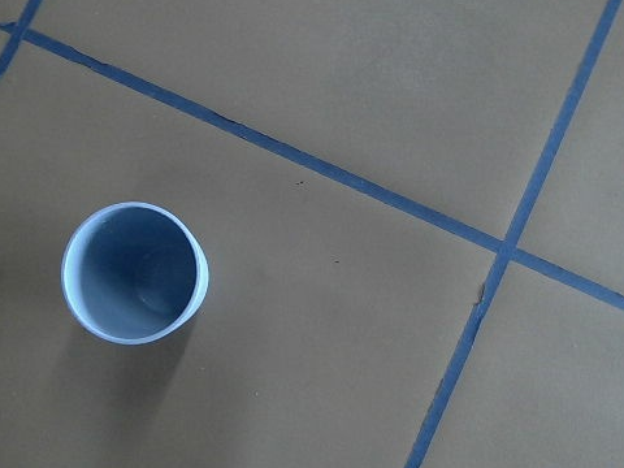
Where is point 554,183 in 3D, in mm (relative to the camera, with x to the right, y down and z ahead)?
(180, -37, 456)

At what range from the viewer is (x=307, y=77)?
0.46 metres

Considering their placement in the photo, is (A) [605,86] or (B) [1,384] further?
(A) [605,86]

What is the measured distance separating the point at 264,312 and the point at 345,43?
212mm

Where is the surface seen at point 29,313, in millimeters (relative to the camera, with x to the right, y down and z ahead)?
(-205, 58, 428)

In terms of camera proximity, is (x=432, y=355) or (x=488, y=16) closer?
(x=432, y=355)

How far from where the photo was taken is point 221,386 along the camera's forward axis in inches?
16.86

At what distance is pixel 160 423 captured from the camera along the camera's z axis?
424 mm

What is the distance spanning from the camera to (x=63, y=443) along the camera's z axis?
0.42 meters

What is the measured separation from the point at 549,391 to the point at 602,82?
23.6 cm

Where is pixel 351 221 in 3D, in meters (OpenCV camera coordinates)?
(0.029, -0.009, 0.446)

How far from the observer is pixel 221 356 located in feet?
1.41

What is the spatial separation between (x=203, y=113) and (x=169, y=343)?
17.2cm

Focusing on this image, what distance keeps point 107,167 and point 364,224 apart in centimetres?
19.5

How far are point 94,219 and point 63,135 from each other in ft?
0.48

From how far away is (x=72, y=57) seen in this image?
17.75 inches

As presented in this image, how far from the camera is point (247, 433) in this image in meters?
0.43

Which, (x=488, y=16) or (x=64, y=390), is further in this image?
(x=488, y=16)

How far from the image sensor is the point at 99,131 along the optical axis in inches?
17.52

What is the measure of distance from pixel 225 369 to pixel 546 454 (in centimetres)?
23.9

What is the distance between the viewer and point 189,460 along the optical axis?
42.2 cm
